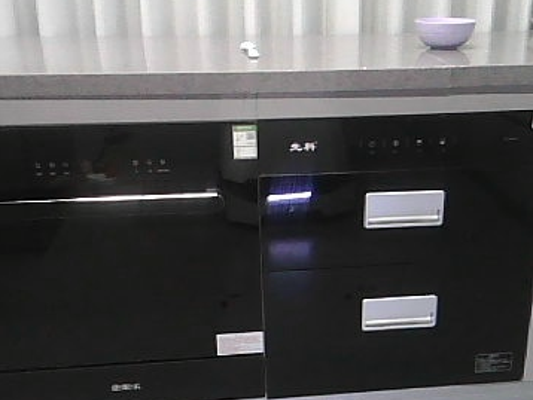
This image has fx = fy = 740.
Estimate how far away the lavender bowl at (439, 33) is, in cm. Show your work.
Physical span: about 11.2 cm
Edges: (419, 33), (472, 33)
Apparent span = 472 - 419 = 53 px
Depth = focal length * physical span / apparent span = 740 * 11.2 / 53 = 156.4 cm
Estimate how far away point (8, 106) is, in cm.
129.5
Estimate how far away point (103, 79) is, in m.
1.300
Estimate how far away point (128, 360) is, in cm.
152.6
